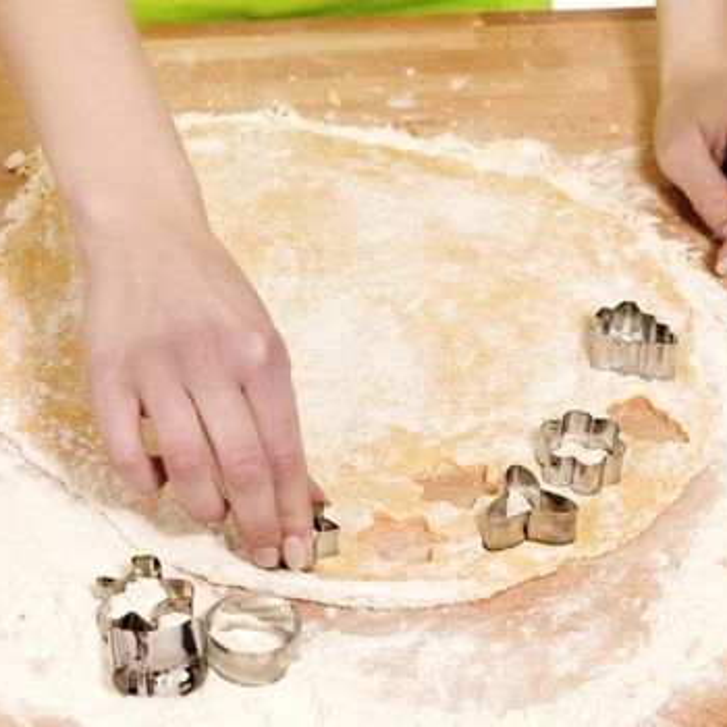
Edge to edge, the metal cookie cutter at x=150, y=636 spans 4.1 cm.
Looking through the camera, the metal cookie cutter at x=150, y=636 is about 101.9 cm away.
In the real world, the longest dimension of the metal cookie cutter at x=150, y=636 is about 6.1 cm.
